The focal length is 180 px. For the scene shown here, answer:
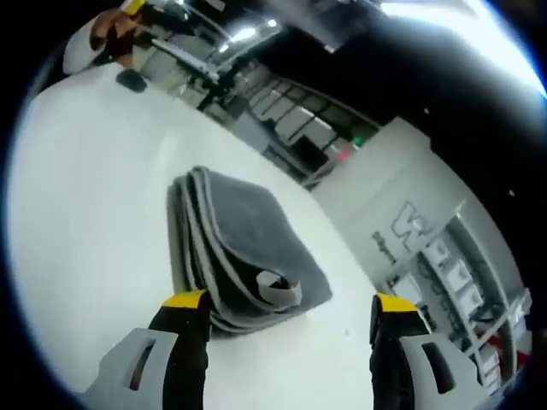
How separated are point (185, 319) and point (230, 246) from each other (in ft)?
0.26

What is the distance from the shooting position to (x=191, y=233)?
145mm

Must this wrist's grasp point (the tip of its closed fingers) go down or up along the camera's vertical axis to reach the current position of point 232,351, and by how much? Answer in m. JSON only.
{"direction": "down", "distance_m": 0.058}

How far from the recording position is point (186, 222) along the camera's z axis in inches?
5.97

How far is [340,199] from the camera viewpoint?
2545 millimetres

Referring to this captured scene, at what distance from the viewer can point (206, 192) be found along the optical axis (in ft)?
0.54

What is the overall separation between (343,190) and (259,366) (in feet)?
8.57

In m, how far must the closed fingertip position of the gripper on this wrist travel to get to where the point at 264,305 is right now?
0.03

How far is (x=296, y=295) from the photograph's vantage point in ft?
0.25

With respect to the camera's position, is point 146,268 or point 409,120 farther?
point 409,120

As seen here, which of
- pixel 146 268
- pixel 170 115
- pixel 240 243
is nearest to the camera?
pixel 146 268

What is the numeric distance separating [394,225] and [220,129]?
95.60 inches

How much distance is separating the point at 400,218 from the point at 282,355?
8.440 feet

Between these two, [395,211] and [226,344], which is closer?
[226,344]

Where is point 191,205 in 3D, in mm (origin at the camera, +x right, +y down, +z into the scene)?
(-87, -7, 155)

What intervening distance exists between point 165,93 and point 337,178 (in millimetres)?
2510

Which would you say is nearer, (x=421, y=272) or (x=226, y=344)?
(x=226, y=344)

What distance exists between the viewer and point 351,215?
245.7 centimetres

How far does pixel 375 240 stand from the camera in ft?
7.49

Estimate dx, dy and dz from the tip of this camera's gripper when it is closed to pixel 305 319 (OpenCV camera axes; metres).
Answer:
(0.018, 0.091, 0.090)

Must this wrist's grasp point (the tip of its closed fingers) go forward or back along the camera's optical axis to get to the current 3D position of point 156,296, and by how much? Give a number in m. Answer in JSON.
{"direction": "back", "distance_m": 0.029}

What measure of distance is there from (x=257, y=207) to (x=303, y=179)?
2.65 metres

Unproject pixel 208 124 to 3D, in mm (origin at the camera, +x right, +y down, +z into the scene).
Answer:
(-239, -279, 484)

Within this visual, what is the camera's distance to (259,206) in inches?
8.79

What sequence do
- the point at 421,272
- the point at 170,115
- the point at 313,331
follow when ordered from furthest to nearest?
the point at 421,272
the point at 170,115
the point at 313,331

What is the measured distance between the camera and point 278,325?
0.17 m

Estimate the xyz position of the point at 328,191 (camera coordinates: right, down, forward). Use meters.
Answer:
(0.657, -0.320, 2.637)
